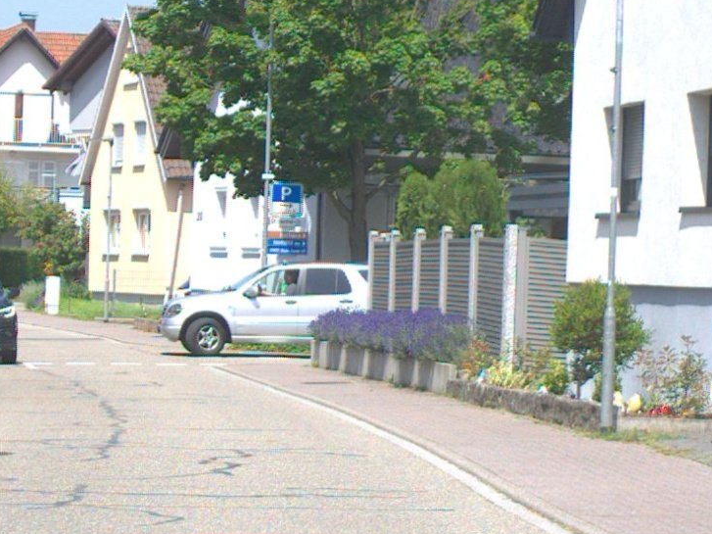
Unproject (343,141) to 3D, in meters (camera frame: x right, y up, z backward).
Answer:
(-0.26, 2.54, -68.63)

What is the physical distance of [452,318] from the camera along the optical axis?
1676 inches

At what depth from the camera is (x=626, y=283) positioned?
3572 cm

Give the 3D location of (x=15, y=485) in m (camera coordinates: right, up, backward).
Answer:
(-2.42, -1.54, -23.79)

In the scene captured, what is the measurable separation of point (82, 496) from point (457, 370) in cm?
1984

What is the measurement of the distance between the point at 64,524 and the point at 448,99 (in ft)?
154

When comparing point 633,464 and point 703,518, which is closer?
point 703,518

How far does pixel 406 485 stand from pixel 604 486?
1.44 metres

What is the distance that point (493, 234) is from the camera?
45.7m

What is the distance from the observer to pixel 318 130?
6659 cm

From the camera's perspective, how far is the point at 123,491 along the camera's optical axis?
2362 cm

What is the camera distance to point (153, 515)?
21221 mm

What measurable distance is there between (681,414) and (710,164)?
173 inches

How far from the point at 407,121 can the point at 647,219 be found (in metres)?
27.1

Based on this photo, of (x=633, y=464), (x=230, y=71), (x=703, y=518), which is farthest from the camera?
(x=230, y=71)

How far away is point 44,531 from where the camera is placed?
19884 mm

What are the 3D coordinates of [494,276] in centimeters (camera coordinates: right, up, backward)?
(182, -13, -4436)

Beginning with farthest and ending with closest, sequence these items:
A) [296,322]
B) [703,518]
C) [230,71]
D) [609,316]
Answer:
[230,71]
[296,322]
[609,316]
[703,518]

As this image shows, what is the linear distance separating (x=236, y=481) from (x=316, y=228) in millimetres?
41933

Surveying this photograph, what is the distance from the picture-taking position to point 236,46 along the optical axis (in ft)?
223

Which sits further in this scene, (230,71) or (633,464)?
(230,71)

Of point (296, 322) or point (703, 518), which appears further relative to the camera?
point (296, 322)

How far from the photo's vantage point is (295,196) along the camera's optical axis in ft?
218
